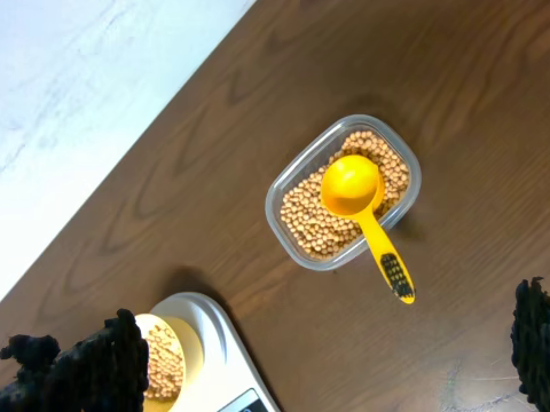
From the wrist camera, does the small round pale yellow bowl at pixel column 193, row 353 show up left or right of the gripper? left
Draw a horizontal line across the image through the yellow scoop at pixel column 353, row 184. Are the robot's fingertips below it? yes
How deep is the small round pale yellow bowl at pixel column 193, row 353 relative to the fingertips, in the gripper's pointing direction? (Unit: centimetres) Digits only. 24.6
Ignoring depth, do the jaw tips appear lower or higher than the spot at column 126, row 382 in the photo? higher
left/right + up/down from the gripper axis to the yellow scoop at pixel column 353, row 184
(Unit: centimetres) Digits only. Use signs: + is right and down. 3.8, 7.3
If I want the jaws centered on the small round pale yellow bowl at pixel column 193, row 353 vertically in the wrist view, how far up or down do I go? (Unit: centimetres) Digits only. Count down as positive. 26.5
